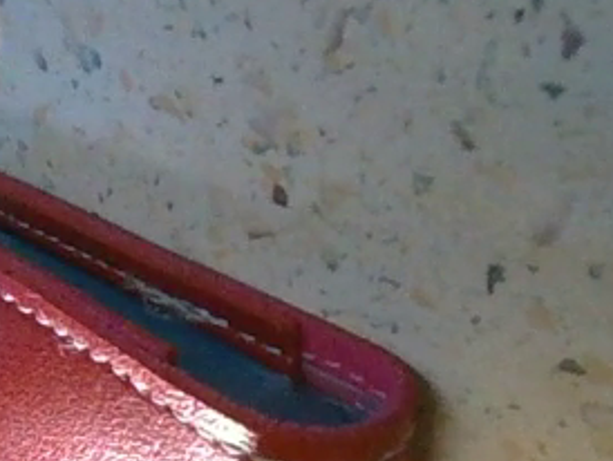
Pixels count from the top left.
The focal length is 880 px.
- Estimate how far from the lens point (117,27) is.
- Close to 0.088 m.
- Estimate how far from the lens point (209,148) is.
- Close to 0.085 m.
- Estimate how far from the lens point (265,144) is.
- Close to 0.080 m.
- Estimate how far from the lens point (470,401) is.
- Close to 0.074 m.
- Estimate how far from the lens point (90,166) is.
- Close to 0.098 m.
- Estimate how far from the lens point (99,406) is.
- Close to 0.086 m.
